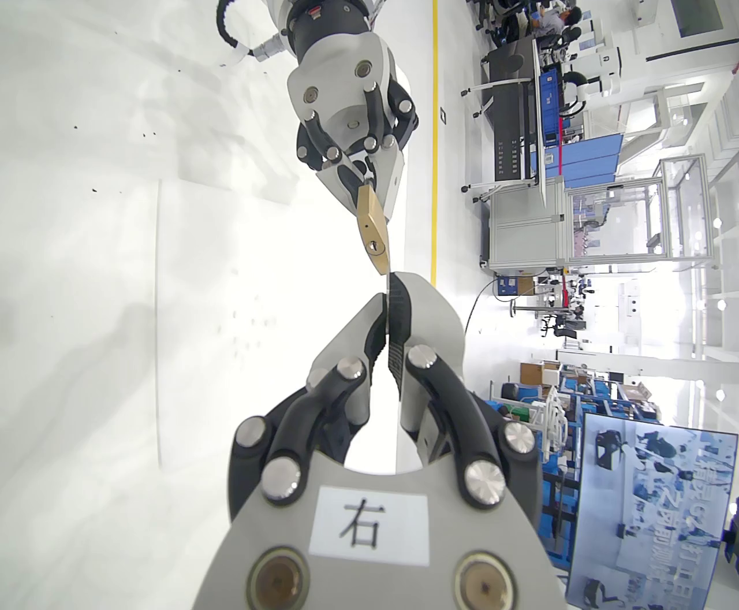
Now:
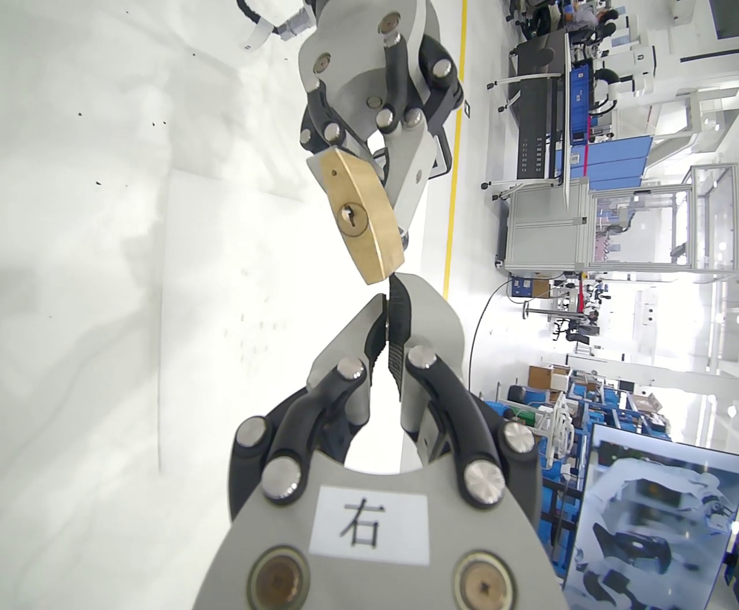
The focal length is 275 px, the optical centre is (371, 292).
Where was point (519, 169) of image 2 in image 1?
[496, 171]
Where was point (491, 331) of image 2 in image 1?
[480, 330]
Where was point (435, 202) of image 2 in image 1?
[415, 208]
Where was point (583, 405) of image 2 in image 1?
[576, 398]
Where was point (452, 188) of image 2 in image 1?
[433, 192]
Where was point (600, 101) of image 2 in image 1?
[570, 103]
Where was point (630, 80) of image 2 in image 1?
[598, 81]
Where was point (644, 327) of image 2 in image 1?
[628, 318]
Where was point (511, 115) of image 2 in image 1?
[486, 120]
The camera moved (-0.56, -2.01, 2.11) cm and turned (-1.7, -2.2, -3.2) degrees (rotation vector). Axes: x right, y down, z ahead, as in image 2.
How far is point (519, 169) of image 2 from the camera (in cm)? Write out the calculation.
In image 1: (496, 171)
Lens distortion: small
Without the rotation = (496, 171) rotated by (1.7, 2.2, 3.2) degrees = (518, 166)
Disparity in y = 166 − 169 = -3 px, too small to triangulate
Depth ≈ 253.0 cm
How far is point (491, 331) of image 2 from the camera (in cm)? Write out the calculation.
In image 1: (480, 330)
Lens distortion: small
Without the rotation = (480, 330) rotated by (1.7, 2.2, 3.2) degrees = (490, 329)
Disparity in y = 329 − 331 = -2 px, too small to triangulate
Depth ≈ 315.5 cm
